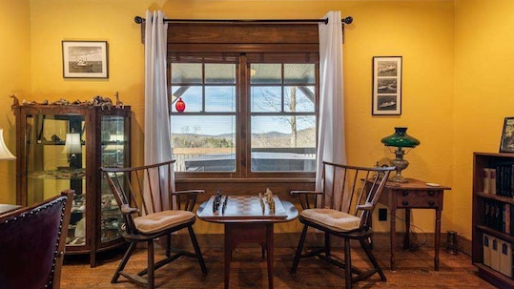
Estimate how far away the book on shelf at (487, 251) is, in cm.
226.3
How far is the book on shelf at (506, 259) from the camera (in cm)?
211.1
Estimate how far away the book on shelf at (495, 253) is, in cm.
218.9
